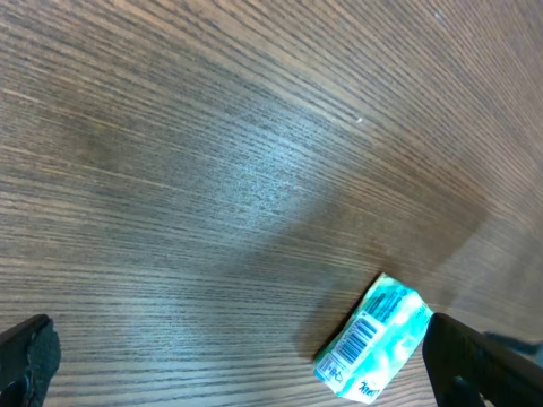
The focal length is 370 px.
If you stretched a string from the spot at pixel (165, 199) straight to the spot at pixel (517, 164), how long would it be in centimetres? Leave out the unit.

27.6

Distance from the spot at pixel (500, 309) to the spot at pixel (419, 199) in centimetres? Leave out the unit.

25.9

does the spot at pixel (419, 199) exceed 50 cm in distance from the camera
(yes/no)

no

Depth check: which is nearer the camera, the spot at pixel (75, 245) or the spot at pixel (206, 193)?

spot at pixel (75, 245)

Work out how far the spot at pixel (206, 193) is from the spot at pixel (75, 245). Report lengths in centimetres. Leave out the unit.

4.9

